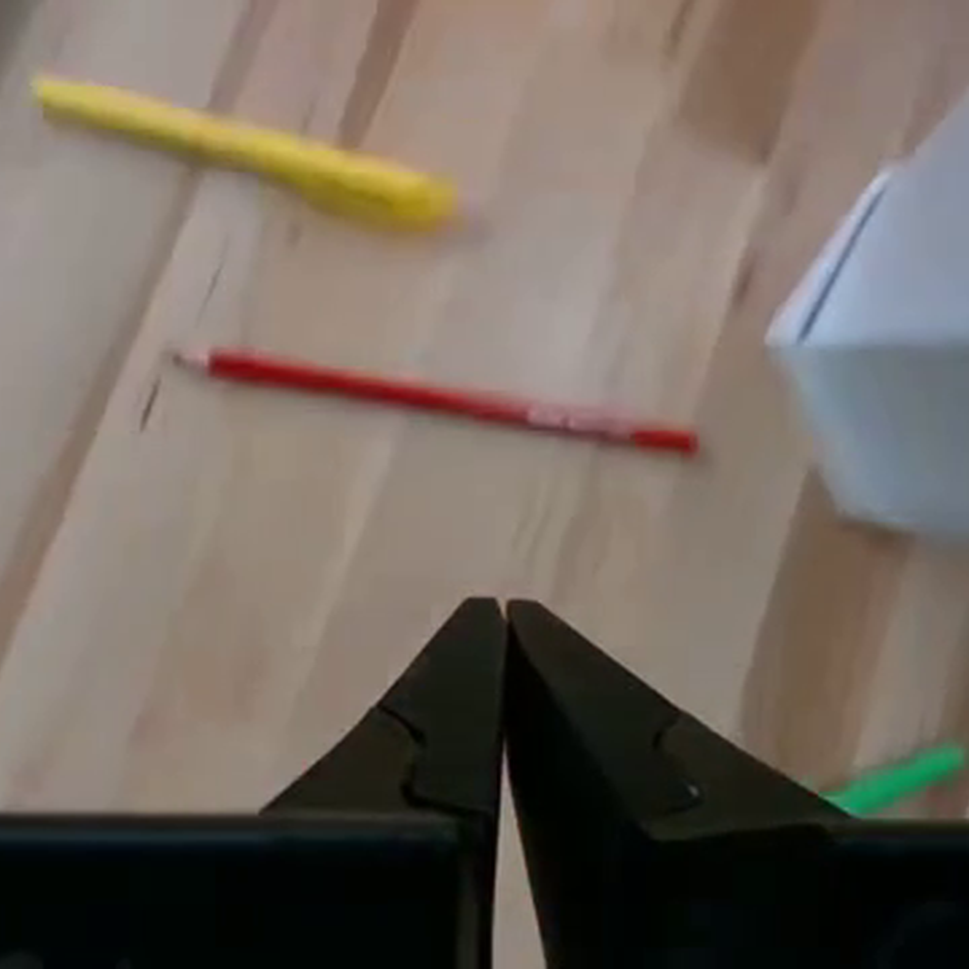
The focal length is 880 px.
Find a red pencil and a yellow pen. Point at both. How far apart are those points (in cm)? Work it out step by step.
Red pencil: at (235, 364), depth ≈ 27.3 cm
Yellow pen: at (362, 187), depth ≈ 28.2 cm
Difference in the image plane ≈ 7.1 cm
Depth difference = 28.2 − 27.3 = 0.9 cm
Total distance = √(difference in the image plane² + depth difference²) = √(7.1² + 0.9²) = 7.2 cm
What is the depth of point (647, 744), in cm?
6.9
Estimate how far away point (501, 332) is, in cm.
28.7
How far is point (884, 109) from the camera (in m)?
0.313
